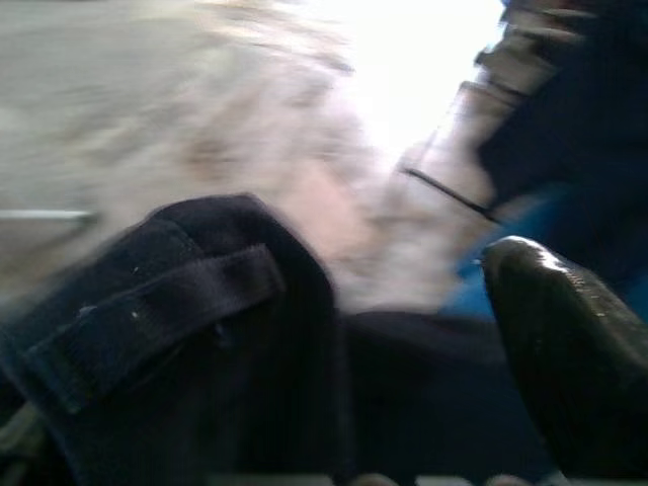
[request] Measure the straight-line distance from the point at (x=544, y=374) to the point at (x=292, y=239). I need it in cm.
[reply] 6.2cm.
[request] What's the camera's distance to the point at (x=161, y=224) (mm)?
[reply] 81mm.
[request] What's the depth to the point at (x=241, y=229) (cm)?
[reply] 9.1cm.
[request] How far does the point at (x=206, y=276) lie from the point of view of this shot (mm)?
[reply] 75mm.
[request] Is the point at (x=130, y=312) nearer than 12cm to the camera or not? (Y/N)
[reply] Y.
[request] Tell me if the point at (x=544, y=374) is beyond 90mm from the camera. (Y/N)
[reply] N.
